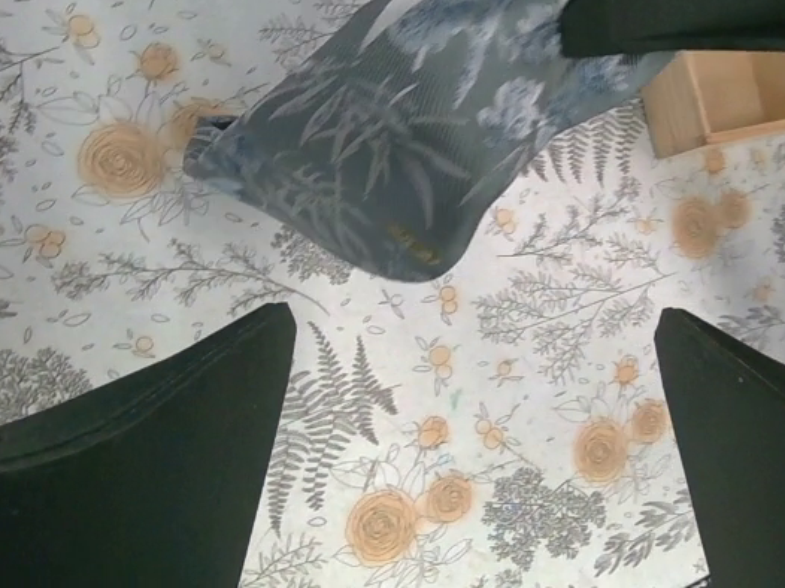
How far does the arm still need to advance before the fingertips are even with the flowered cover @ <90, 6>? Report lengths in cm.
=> Only counting the approach direction, the flowered cover @ <90, 6> is forward of the fingertip plane by 21.7 centimetres.
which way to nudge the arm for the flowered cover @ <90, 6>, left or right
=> With the gripper as reference, the flowered cover @ <90, 6> sits to the left.
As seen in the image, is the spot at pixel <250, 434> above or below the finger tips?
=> The spot at pixel <250, 434> appears below the finger tips in the image.
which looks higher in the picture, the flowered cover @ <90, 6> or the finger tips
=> The flowered cover @ <90, 6> is higher in the picture.
